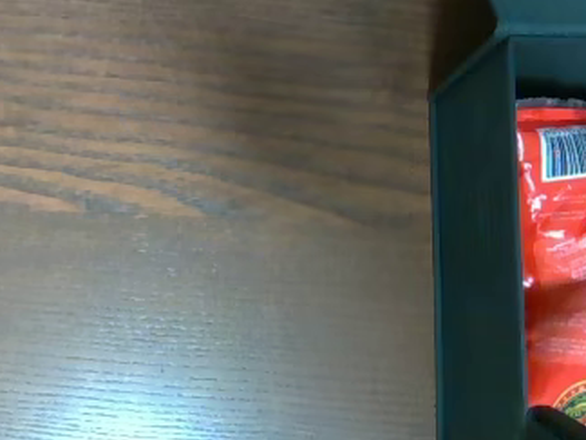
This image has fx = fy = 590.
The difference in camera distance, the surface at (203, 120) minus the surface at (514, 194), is three inches.
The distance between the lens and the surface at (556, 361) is nine inches.
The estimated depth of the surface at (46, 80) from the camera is eleven inches.
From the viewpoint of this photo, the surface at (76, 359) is eleven inches away.
